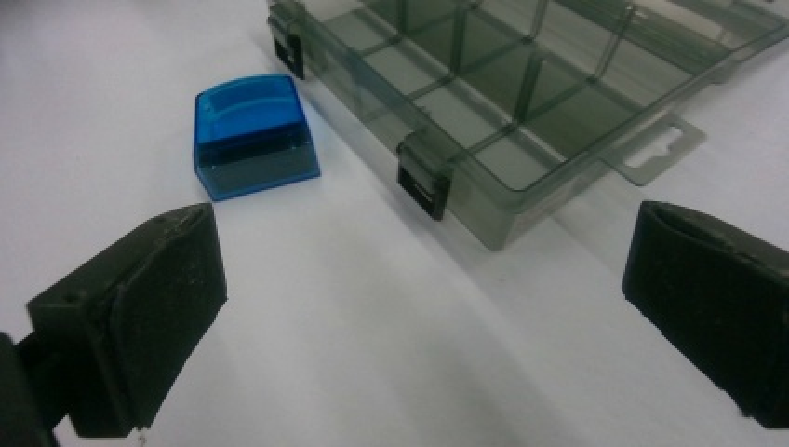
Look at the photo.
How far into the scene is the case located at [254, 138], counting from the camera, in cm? About 17.4 centimeters.
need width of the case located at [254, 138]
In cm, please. About 4.9 centimeters.
